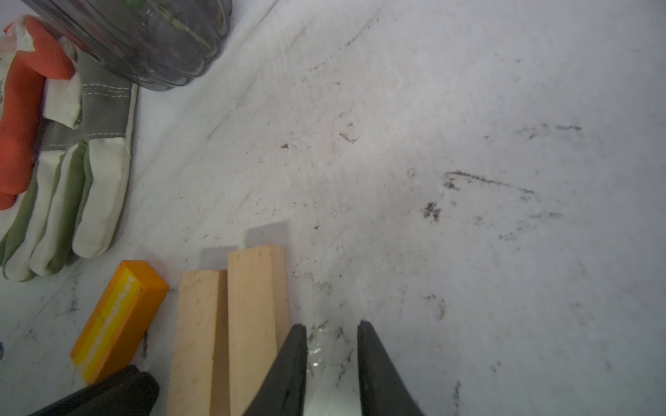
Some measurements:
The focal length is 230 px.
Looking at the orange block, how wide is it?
Close to 3.0 centimetres.
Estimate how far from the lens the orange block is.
Around 12.7 centimetres.
